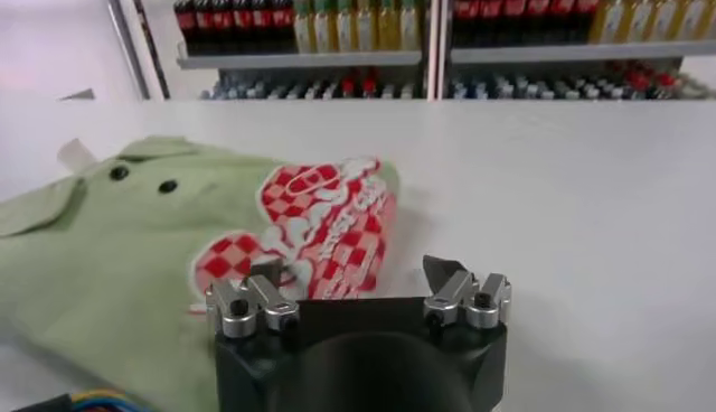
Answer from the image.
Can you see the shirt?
yes

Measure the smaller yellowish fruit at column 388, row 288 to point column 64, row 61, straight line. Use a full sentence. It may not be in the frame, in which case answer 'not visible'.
not visible

